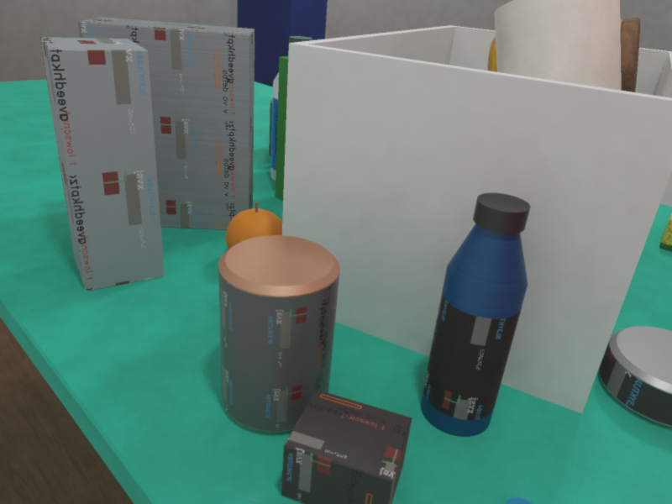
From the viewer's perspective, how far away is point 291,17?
2076mm

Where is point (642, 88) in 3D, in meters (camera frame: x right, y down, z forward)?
(0.346, -0.185, 0.618)

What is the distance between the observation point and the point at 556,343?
38.3 centimetres

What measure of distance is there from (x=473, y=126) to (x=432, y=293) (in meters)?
0.130

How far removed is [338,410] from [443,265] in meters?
0.140

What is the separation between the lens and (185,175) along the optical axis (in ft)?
1.924

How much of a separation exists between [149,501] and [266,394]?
8.7 centimetres

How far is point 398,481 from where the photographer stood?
0.327m

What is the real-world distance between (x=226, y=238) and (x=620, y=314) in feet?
1.261

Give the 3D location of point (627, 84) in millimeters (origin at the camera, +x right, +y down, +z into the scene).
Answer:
(281, -161, 527)

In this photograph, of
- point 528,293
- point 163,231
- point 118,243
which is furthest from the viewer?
point 163,231

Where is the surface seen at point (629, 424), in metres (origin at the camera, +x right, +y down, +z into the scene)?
(0.208, 0.122, 0.387)

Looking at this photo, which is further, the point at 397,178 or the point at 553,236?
the point at 397,178

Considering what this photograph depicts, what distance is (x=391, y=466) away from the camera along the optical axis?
287 mm

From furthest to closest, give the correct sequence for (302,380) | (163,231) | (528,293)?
(163,231), (528,293), (302,380)

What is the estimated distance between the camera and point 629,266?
0.341 m

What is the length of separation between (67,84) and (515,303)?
0.353 metres

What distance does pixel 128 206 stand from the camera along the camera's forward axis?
47.1 cm

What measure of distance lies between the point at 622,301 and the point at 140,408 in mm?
322

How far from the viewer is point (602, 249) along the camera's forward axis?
345mm

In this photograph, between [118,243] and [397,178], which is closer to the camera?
[397,178]

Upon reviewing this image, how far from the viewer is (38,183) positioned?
699mm

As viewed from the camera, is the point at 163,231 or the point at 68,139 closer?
the point at 68,139
